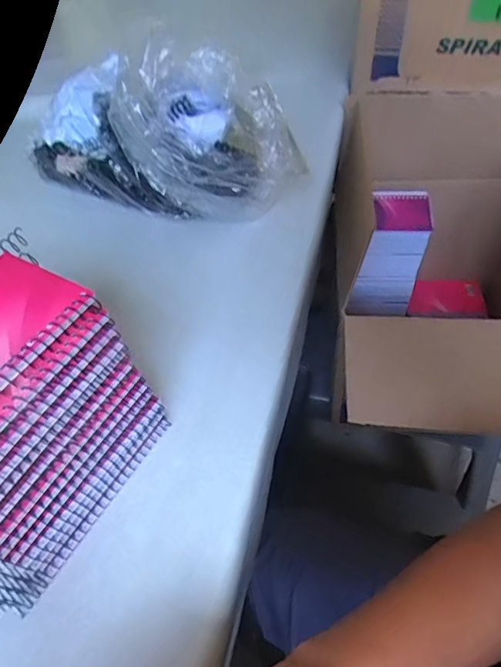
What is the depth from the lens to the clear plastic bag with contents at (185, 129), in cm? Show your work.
Edges: (46, 111), (306, 169)
Real size parallel to the image plane: about 28.4 cm
Size in the image = sqrt((306 - 46)^2 + (169 - 111)^2) = 266 px
Focal length: about 480 px
Distance from the camera = focal length * real size / size in the image = 480 * 28.4 / 266 = 51.2 cm
